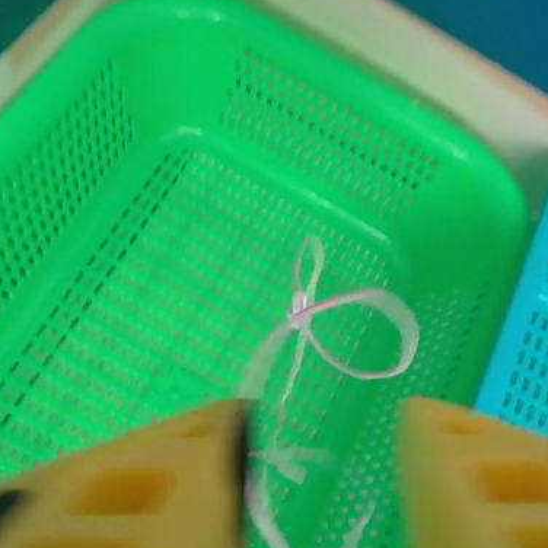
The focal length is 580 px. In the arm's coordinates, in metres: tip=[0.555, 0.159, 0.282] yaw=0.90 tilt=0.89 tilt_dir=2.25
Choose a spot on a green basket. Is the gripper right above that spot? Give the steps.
Green basket: pixel (24, 229)
Where the gripper would land: (205, 454)
Gap right in the picture ≈ -0.099 m
Gap up in the picture ≈ 0.101 m
Picture right, in the arm's axes = (cos(yaw), sin(yaw)) = (cos(0.90), sin(0.90)) = (0.622, 0.783)
Picture up, in the arm's axes = (-sin(yaw), cos(yaw)) = (-0.783, 0.622)
Move = gap right × picture right + gap up × picture up = -0.099 × (0.622, 0.783) + 0.101 × (-0.783, 0.622) = (-0.141, -0.015) m
New position = tip + move = (0.555, 0.159) + (-0.141, -0.015) = (0.414, 0.144) m
Distance to move = √((-0.141)² + (-0.015)²) = 0.142 m
Lined up (within 0.02 m)? 0.142 ≥ 0.02, so no
